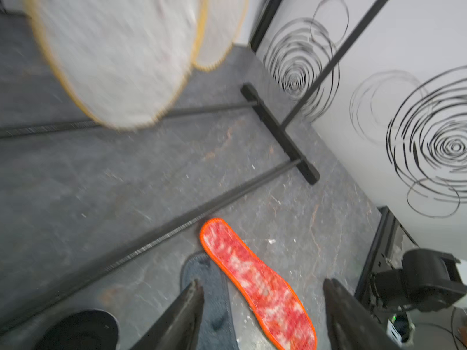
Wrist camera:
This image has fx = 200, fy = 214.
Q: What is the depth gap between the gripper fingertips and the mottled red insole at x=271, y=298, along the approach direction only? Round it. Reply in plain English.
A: 5 inches more.
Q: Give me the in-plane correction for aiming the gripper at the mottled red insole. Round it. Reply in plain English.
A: Adjust 1 inch to the right and 8 inches down.
